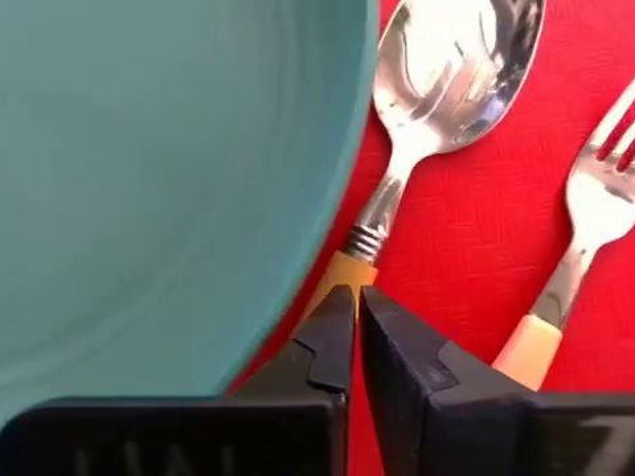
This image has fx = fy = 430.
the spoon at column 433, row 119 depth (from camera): 12.4 cm
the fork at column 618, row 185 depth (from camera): 12.5 cm
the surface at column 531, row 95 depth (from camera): 13.1 cm
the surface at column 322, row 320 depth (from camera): 8.3 cm
